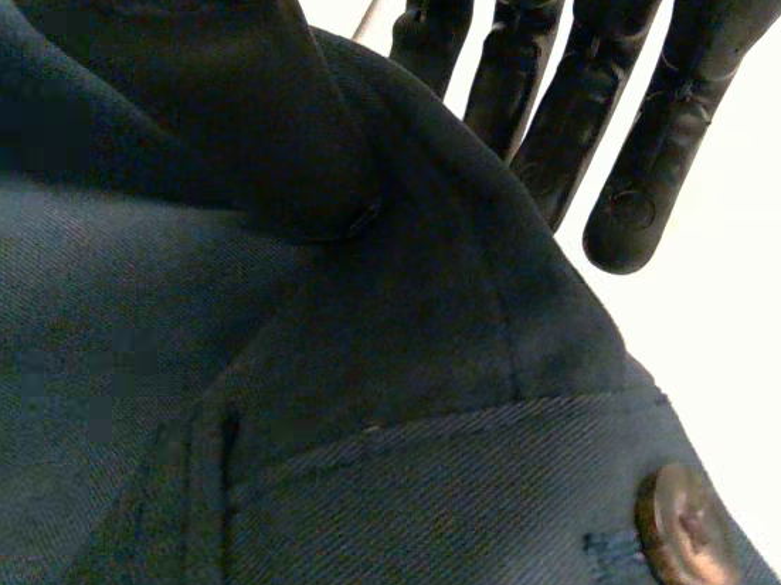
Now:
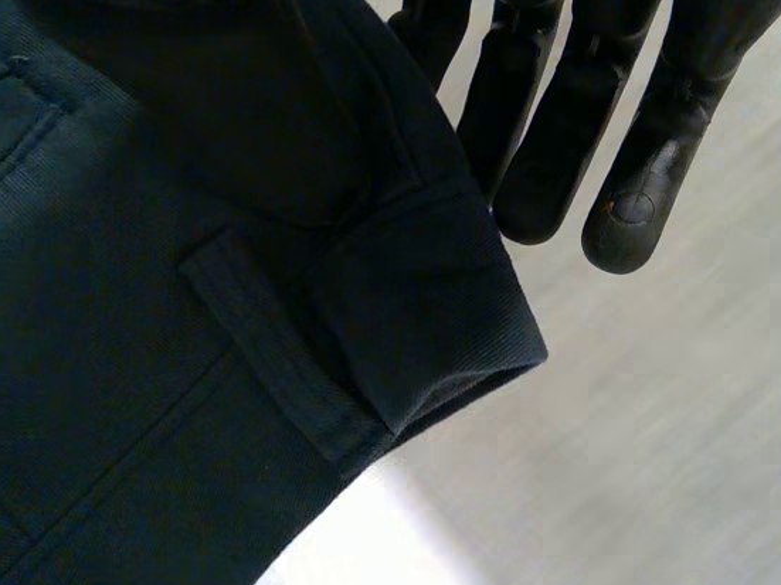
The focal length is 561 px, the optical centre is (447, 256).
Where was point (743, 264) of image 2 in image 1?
out of view
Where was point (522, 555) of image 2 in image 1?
out of view
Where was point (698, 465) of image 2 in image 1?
out of view
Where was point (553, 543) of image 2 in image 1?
out of view
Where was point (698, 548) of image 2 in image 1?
out of view
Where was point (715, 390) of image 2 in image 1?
out of view
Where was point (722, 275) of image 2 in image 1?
out of view
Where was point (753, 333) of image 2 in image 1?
out of view
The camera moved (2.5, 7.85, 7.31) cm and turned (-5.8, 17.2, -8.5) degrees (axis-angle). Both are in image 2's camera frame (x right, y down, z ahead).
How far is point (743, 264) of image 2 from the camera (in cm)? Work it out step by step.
Match in image 1: out of view, so can't triangulate
Depth ~ 50.5 cm
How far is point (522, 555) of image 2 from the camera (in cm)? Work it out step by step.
Match in image 1: out of view, so can't triangulate
Depth ~ 54.6 cm
